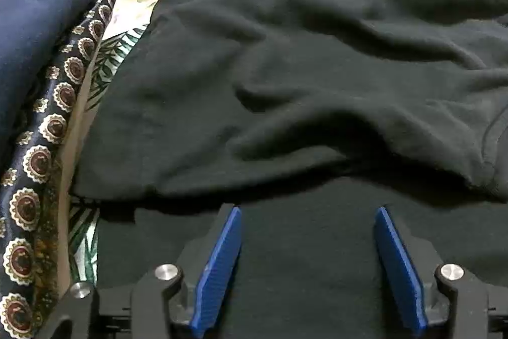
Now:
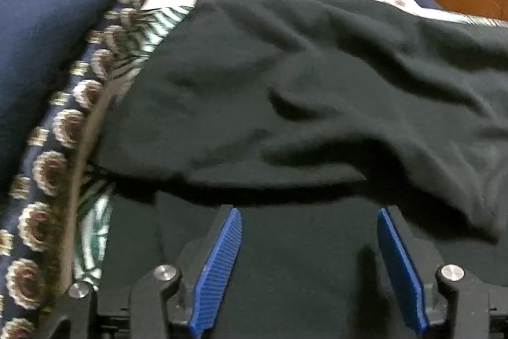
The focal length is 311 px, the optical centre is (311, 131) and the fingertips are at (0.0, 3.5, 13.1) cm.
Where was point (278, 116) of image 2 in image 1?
[246, 110]
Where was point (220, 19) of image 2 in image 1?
[176, 27]
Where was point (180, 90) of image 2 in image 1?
[146, 105]
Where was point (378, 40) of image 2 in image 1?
[341, 11]
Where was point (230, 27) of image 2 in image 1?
[187, 32]
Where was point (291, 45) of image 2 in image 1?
[250, 36]
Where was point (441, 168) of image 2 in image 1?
[427, 132]
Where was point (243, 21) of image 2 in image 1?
[200, 24]
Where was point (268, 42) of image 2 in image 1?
[227, 38]
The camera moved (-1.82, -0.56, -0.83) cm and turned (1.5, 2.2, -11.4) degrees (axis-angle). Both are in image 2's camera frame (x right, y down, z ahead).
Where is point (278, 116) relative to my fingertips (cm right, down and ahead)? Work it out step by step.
Same point in image 1: (246, 110)
Lens distortion: small
With the camera's turn undone = (246, 110) rotated by (-1.5, -2.2, 11.4) degrees = (238, 104)
Disparity in x = 238 - 278 = -40 px
Pixels from centre = 238 - 311 = -73 px
Depth = (focal length · move right - pixels from centre · move ahead) / disparity = (311 · (-1.82) - (-73) · (-0.83)) / (-40) = (-566.02 - 60.59) / (-40) = -626.61 / (-40) = 15.7 cm
Right of the camera = (x - centre x) · depth / focal length = (278 - 311) · 15.7 / 311 = -1.7 cm
Down from the camera = (y - centre y) · depth / focal length = (116 - 131) · 15.7 / 311 = -0.8 cm
Offset = (right, down, depth) - fingertips = (-1.7, -0.8, 15.7) - (0.0, 3.5, 13.1) = (-1.7, -4.3, 2.6) cm
Between the fingers? no
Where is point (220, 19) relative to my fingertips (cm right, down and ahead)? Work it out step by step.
Same point in image 1: (176, 27)
Lens distortion: too large to triangulate
Estimated depth ≈ 17.4 cm
Right of the camera ≈ -5.5 cm
Down from the camera ≈ -6.8 cm
Offset = (right, down, depth) - fingertips = (-5.5, -6.8, 17.4) - (0.0, 3.5, 13.1) = (-5.5, -10.3, 4.3) cm
Between the fingers? no
